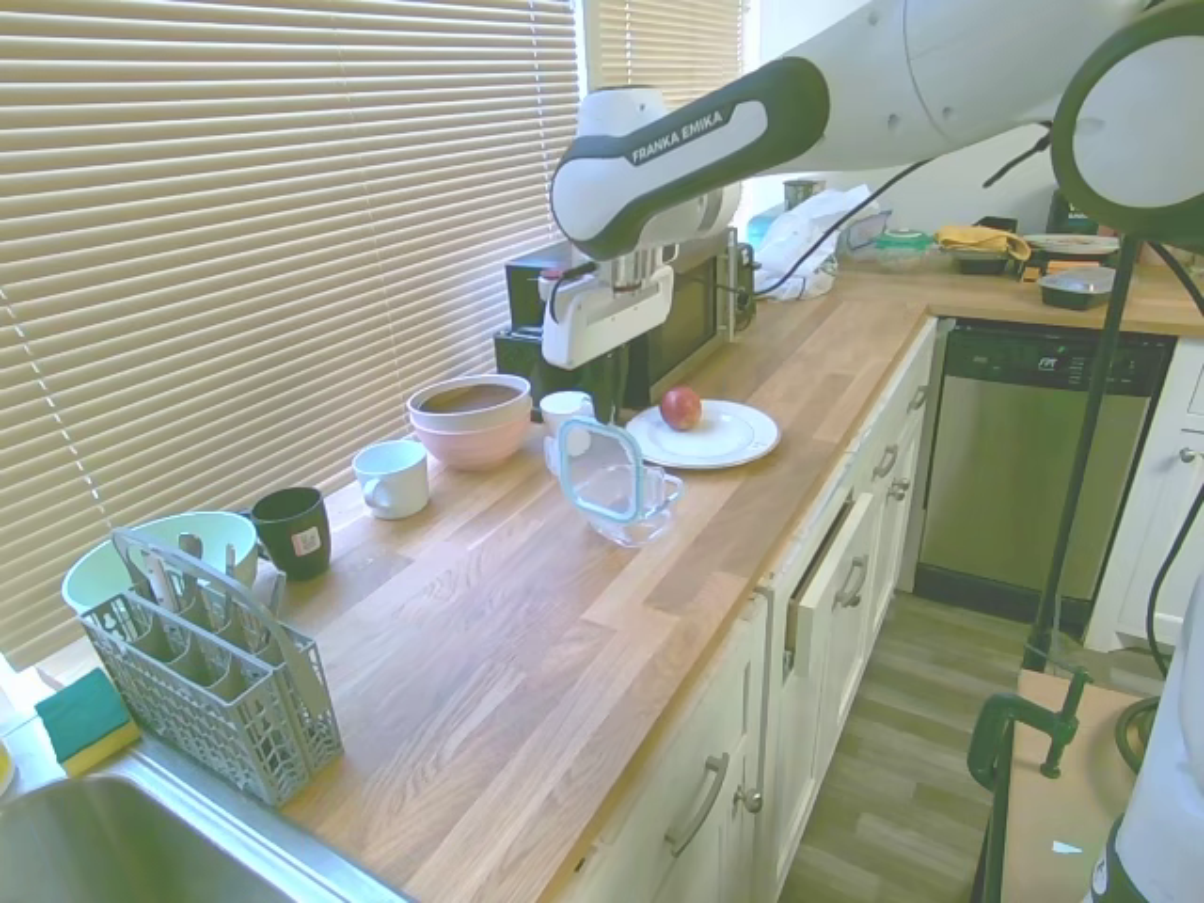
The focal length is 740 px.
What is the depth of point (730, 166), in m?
0.505
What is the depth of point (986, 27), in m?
0.400
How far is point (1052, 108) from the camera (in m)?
0.419
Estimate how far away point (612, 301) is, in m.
0.770
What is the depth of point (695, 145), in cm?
51.7
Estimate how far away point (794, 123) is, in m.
0.470
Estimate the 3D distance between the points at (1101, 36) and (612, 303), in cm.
46.6
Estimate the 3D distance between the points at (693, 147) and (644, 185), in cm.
5.0
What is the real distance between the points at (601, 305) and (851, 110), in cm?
33.4
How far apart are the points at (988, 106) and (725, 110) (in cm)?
15.9
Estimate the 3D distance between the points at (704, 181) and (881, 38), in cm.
13.6
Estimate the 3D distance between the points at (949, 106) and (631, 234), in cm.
23.9
